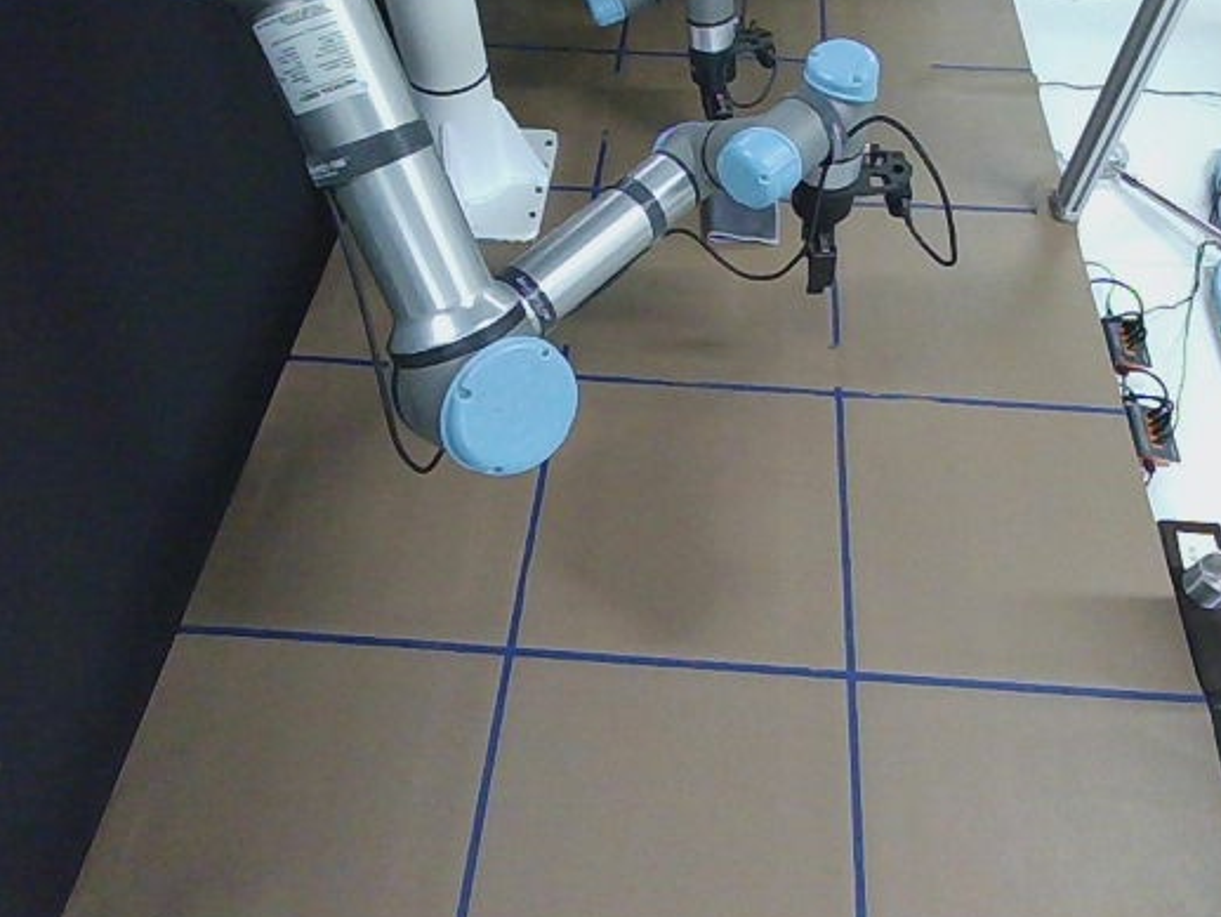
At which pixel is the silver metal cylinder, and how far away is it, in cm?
(1215, 581), 108.8 cm
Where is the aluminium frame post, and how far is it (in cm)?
(1163, 10), 112.9 cm
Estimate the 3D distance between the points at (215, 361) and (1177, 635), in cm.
132.1
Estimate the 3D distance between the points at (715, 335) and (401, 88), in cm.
72.9
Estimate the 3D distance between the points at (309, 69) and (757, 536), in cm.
73.8
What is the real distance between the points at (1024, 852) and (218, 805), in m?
0.85
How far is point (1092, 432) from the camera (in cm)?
119.8
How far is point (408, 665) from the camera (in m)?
1.01
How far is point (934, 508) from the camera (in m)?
1.13
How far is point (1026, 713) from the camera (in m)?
0.98
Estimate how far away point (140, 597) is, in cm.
112.6
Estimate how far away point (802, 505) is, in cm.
113.0
